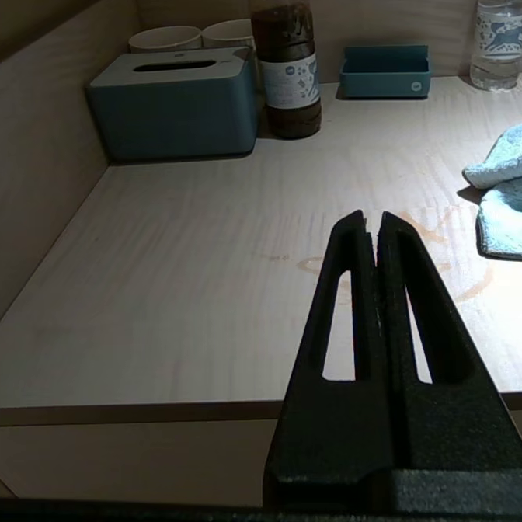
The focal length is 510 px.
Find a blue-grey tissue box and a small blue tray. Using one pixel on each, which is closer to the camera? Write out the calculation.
Blue-grey tissue box: at (172, 99), depth ≈ 51.6 cm
Small blue tray: at (385, 72), depth ≈ 67.3 cm
Comparison: 51.6 < 67.3
Answer: blue-grey tissue box
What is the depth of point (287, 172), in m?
0.530
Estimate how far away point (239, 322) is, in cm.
37.0
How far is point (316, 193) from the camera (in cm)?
49.4
